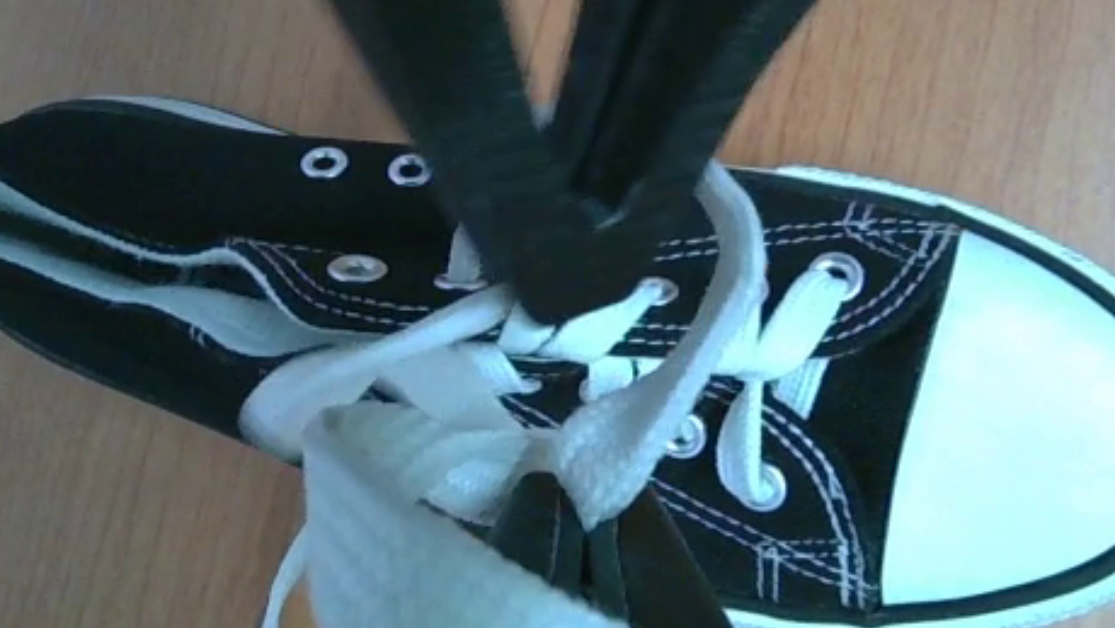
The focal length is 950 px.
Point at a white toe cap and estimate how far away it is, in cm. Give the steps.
Location: (1038, 447)
Edge pixels: (999, 588), (1083, 292)
Size in pixels = sqrt((1083 - 999)**2 + (588 - 292)**2) = 308 px
True size ~ 5.3 cm
Distance = focal length * true size / size in pixels = 950 * 5.3 / 308 = 16.3 cm
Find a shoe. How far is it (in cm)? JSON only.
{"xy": [946, 440], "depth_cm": 16.2}
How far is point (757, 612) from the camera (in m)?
0.174
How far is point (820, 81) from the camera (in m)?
0.213
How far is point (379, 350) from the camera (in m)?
0.149
